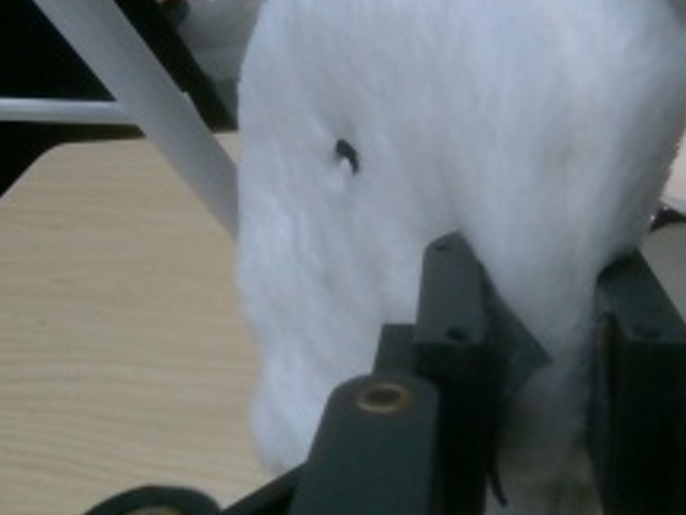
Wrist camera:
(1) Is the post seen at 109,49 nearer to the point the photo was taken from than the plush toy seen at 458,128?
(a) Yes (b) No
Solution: b
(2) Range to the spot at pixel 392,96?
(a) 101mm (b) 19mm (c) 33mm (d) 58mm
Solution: a
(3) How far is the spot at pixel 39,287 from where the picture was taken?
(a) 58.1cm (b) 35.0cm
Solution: a
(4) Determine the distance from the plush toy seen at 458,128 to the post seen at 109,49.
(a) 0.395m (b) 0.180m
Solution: b
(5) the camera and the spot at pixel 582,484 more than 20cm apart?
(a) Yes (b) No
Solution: b
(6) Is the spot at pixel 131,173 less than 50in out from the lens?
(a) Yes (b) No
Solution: a
